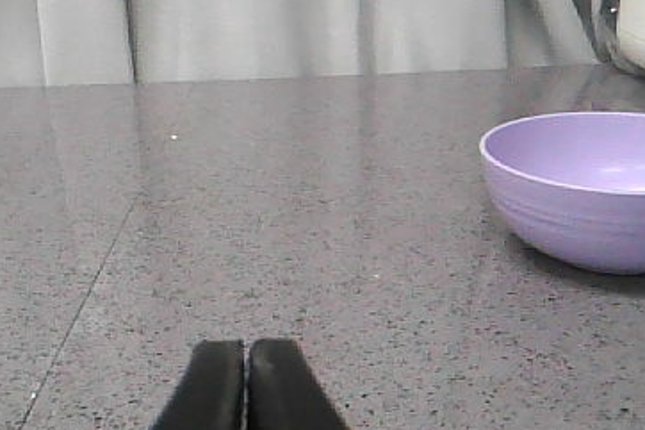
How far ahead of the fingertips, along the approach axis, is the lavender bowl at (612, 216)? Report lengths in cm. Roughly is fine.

I'd say 27 centimetres.

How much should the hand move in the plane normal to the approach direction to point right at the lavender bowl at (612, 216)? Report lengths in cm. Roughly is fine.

Shift 17 centimetres right and 9 centimetres down.

